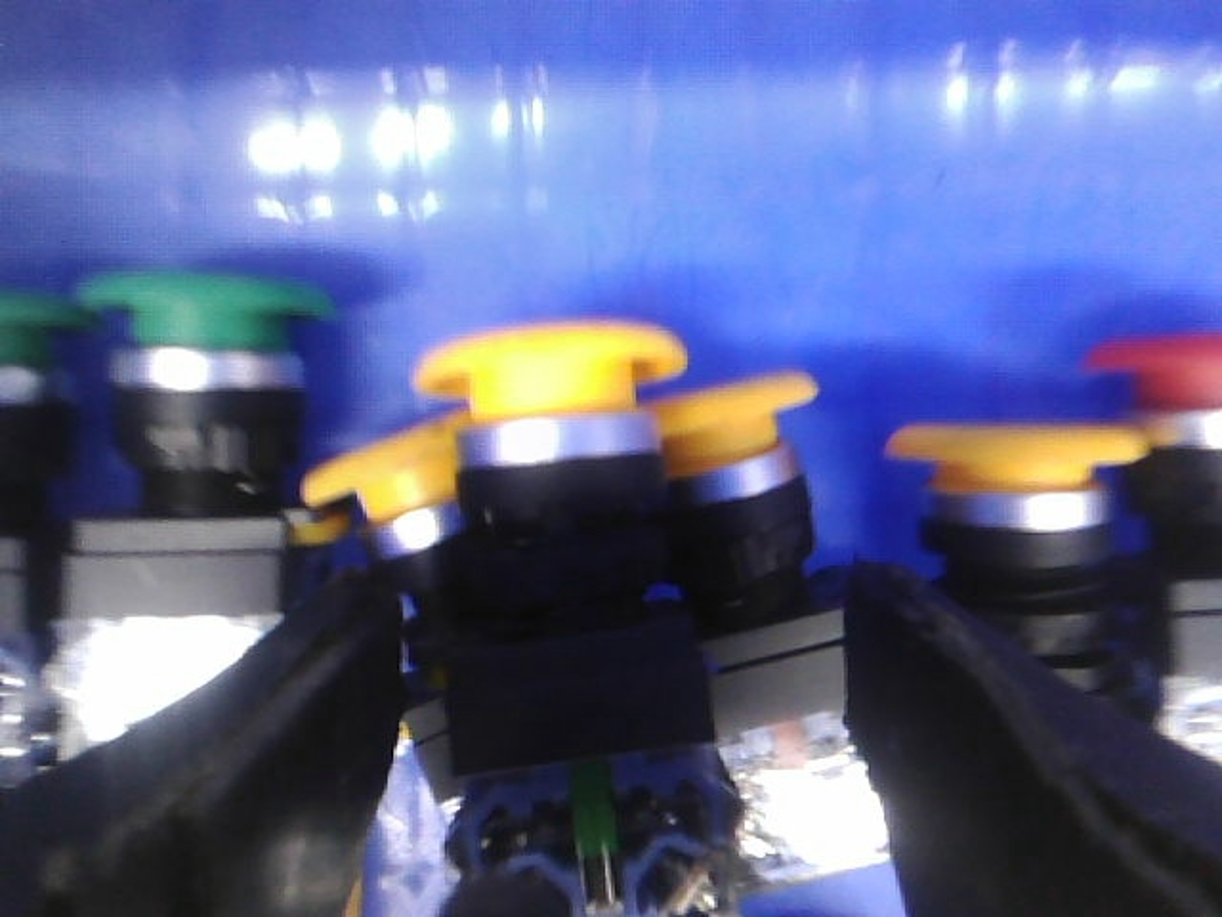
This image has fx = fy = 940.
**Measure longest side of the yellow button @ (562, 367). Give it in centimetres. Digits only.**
3.6

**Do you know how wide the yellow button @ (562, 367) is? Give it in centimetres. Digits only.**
1.1

